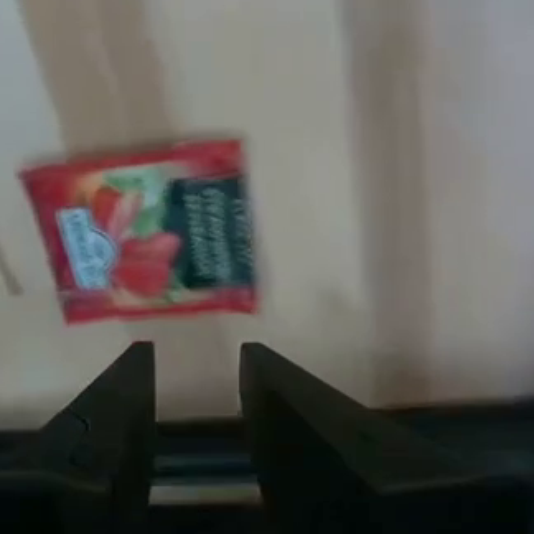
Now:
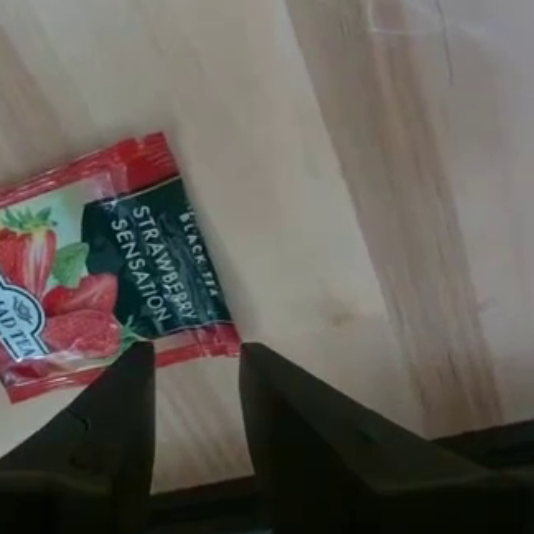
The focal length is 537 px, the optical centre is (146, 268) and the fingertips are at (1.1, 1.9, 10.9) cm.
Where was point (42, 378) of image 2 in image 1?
[96, 306]
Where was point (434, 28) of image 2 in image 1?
[438, 106]
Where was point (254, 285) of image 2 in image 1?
[277, 264]
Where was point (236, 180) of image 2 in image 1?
[281, 184]
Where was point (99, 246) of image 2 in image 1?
[172, 211]
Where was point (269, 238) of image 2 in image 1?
[295, 230]
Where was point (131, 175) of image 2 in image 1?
[208, 165]
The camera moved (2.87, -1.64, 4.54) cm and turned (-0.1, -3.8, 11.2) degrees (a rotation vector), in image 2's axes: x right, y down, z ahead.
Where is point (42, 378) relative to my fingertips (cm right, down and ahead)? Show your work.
Same point in image 1: (96, 306)
Lens distortion: small
With the camera's turn undone = (96, 306) rotated by (0.1, 3.8, -11.2) degrees = (140, 310)
Parallax in x = 140 − 42 = 98 px
Pixels from centre = 140 − 146 = -6 px
Depth = (focal length × move right − pixels from centre × move ahead) / parallax = (537 × 2.87 − (-6) × 4.54) / 98 = (1541.19 − (-27.24)) / 98 = 1568.43 / 98 = 16.0 cm
Right of the camera = (x − centre x) × depth / focal length = (42 − 146) × 16.0 / 537 = -3.1 cm
Down from the camera = (y − centre y) × depth / focal length = (378 − 268) × 16.0 / 537 = 3.3 cm
From the fingertips = (right, down, depth) − fingertips = (-3.1, 3.3, 16.0) − (1.1, 1.9, 10.9) = (-4.2, 1.4, 5.1) cm
If I closed now, would that point be between the fingertips? no
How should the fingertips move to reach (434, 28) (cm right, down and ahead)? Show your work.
Same point in image 1: (438, 106)
Lens distortion: small, but the shift is too small to rely on once the turn is undone
Estimated depth ≈ 10.1 cm
Right of the camera = (x − centre x) × depth / focal length = (434 − 146) × 10.1 / 537 = 5.4 cm
Down from the camera = (y − centre y) × depth / focal length = (28 − 268) × 10.1 / 537 = -4.5 cm
From the fingertips = (right, down, depth) − fingertips = (5.4, -4.5, 10.1) − (1.1, 1.9, 10.9) = (4.3, -6.4, -0.8) cm
If I closed now, would that point be between the fingertips? no
